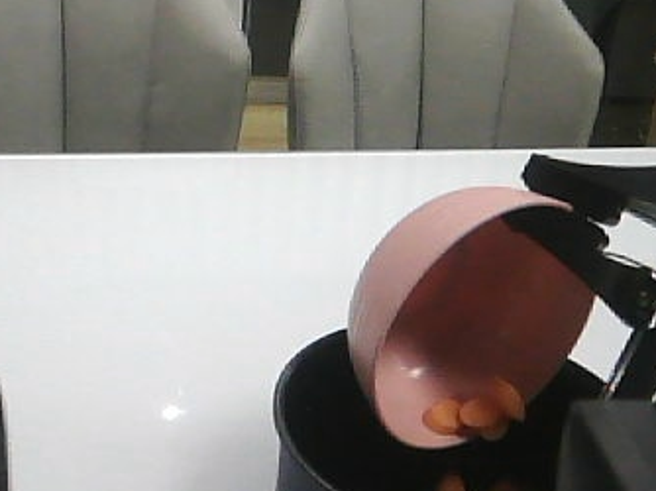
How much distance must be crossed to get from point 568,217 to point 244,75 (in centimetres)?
92.3

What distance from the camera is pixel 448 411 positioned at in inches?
18.56

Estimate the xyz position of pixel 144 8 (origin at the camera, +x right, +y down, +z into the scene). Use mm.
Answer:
(-254, -327, 1317)

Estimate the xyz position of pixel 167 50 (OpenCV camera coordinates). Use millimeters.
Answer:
(-220, -269, 1314)

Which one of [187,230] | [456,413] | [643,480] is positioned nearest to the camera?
[643,480]

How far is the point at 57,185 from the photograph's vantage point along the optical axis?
2.810 ft

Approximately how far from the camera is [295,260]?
2.527 feet

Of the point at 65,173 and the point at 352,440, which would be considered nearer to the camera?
the point at 352,440

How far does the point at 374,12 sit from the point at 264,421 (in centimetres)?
93.8

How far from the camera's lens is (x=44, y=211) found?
80.6 cm

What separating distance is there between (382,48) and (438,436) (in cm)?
101.3

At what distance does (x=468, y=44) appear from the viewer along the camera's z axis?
1.436 meters

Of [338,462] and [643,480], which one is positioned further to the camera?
[338,462]

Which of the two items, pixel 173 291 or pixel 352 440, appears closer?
pixel 352 440

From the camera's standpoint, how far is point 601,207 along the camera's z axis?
0.421 metres

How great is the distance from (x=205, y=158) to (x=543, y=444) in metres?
0.551

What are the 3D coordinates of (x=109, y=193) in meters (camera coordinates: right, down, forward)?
(-0.196, -0.047, 0.854)

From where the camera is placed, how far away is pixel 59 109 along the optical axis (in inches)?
53.01

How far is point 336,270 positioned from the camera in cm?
76.4

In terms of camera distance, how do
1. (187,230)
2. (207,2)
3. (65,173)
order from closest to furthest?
(187,230)
(65,173)
(207,2)

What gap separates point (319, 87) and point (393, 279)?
0.930 meters

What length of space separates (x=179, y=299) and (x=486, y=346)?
0.272 metres

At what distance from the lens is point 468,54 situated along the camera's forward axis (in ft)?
4.719
